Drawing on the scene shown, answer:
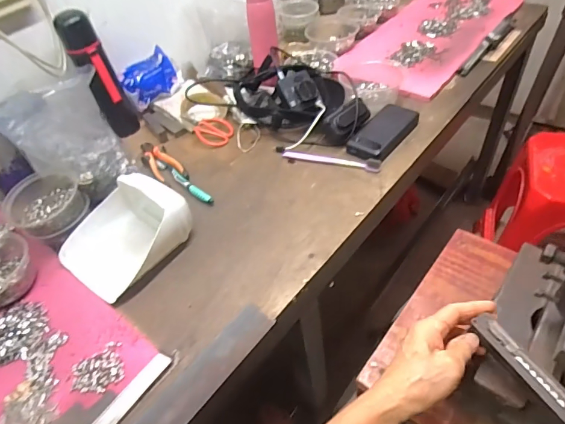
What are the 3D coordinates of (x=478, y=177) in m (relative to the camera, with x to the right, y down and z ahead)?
(0.730, -0.127, 1.453)

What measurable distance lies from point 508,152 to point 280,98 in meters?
0.970

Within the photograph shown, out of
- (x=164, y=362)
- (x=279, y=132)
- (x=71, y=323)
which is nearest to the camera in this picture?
(x=164, y=362)

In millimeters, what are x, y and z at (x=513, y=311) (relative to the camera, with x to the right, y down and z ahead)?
(264, 114, 446)

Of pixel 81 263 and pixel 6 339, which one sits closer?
pixel 6 339

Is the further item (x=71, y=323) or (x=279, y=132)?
(x=279, y=132)

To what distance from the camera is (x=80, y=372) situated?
0.485 metres

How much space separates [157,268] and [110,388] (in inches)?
6.79

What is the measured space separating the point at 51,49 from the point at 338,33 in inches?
26.29

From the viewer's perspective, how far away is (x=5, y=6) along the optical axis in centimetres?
65.8

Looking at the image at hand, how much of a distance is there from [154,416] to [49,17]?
0.714 metres

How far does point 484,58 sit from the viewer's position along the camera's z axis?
2.918 ft

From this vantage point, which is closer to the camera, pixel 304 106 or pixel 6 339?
pixel 6 339

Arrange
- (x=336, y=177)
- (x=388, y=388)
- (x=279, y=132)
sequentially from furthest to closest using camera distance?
(x=279, y=132)
(x=336, y=177)
(x=388, y=388)

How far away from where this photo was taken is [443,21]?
1.002 m

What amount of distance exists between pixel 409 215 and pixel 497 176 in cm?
33.8

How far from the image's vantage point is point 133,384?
1.548ft

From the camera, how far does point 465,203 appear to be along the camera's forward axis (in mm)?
1490

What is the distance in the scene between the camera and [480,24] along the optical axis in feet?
3.189

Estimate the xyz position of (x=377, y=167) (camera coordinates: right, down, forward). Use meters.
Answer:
(0.165, -0.078, 0.676)

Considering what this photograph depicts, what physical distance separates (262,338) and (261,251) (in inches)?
5.38

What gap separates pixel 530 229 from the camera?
0.957 metres

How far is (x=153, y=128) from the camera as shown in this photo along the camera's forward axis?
32.89 inches
